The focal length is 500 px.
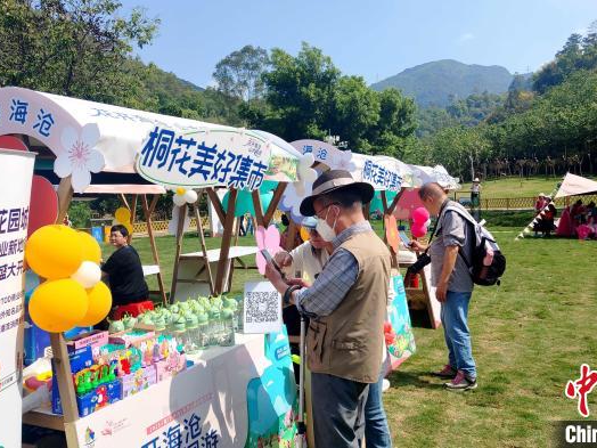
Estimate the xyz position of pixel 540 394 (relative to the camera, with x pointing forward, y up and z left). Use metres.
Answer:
(4.25, -1.48, -2.10)

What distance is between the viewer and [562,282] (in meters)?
9.03

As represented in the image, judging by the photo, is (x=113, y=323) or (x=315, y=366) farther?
(x=113, y=323)

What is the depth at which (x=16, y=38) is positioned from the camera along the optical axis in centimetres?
2104

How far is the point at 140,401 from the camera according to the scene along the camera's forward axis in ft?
8.05

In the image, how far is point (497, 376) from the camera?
15.4 ft

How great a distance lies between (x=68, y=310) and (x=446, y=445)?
274 cm

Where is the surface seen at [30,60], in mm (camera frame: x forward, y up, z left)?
(21354, 6888, 11330)

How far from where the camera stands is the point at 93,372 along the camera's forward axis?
2352 mm

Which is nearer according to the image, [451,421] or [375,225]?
[451,421]

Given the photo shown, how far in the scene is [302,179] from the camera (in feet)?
13.8

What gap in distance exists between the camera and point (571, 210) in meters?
16.7

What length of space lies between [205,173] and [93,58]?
22592 mm

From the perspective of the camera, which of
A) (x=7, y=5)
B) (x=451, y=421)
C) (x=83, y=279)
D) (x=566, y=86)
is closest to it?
(x=83, y=279)

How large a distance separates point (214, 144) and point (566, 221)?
16.6m

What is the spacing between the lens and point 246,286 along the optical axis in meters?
3.29

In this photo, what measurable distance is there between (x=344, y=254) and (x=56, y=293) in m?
1.23

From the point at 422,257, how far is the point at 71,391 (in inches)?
130

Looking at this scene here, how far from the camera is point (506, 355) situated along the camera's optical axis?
208 inches

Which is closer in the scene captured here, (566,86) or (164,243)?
(164,243)

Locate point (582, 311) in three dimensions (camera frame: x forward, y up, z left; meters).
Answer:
(6.89, -1.23, -4.00)

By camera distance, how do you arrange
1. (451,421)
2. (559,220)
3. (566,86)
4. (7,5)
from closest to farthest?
(451,421), (559,220), (7,5), (566,86)

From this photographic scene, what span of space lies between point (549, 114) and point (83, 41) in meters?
46.2
